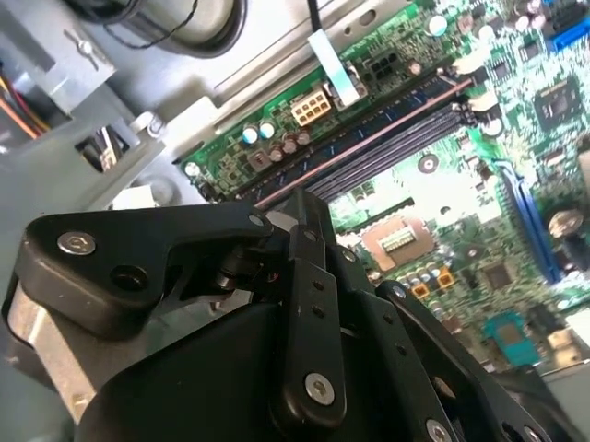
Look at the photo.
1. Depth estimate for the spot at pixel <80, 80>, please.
15.1 centimetres
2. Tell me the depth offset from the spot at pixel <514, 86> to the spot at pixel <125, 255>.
-11.8 centimetres
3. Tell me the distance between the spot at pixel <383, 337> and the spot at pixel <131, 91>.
19.6 centimetres
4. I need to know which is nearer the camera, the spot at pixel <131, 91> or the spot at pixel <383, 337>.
the spot at pixel <383, 337>
